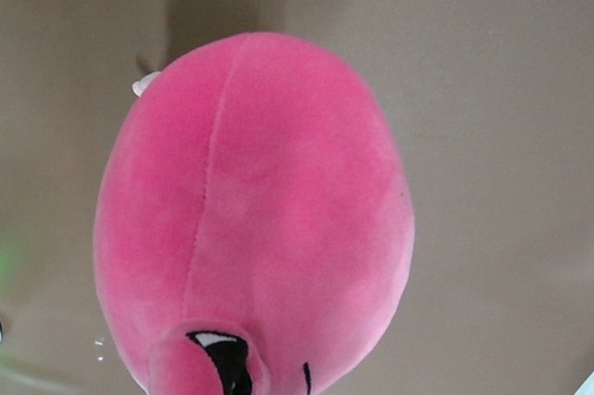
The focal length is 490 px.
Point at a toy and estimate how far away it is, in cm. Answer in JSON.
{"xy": [256, 223], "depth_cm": 15.3}
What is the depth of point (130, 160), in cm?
16.3
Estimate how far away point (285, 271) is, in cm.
15.1
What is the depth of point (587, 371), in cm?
64.5
